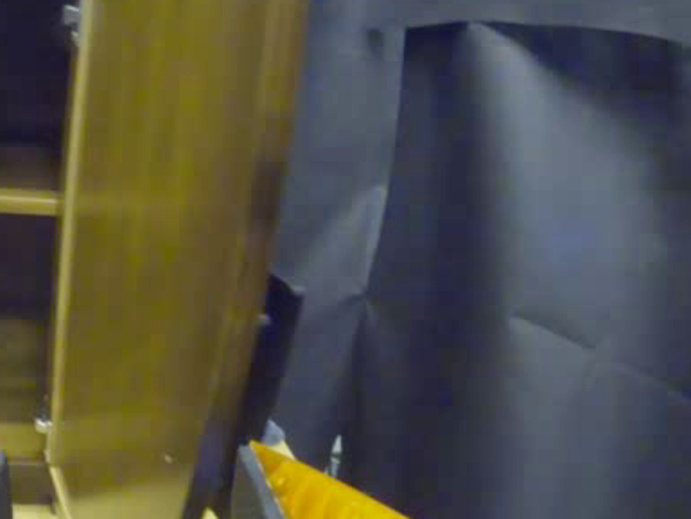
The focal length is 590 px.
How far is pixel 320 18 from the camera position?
3.392 feet

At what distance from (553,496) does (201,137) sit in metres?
0.742

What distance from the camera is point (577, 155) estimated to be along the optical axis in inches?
26.82

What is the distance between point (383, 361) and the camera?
3.447 ft

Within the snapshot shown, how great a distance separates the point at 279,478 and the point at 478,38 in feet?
2.527

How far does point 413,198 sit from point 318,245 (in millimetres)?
248

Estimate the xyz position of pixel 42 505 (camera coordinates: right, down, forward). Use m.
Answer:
(-0.291, 0.304, 0.493)

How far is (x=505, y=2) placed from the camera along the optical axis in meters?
0.712

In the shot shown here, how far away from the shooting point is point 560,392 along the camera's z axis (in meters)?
0.699

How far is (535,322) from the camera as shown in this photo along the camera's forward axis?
28.44 inches

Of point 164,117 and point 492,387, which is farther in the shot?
point 492,387

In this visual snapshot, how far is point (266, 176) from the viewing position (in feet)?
0.477

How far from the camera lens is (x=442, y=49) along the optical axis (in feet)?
2.733

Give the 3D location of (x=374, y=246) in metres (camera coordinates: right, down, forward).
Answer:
(0.057, -0.027, 1.122)

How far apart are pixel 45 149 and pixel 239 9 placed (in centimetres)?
53.5

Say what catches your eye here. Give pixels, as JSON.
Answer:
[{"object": "black cloth wall", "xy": [681, 200]}]

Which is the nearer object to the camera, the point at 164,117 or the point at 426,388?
the point at 164,117

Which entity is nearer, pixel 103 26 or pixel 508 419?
pixel 103 26
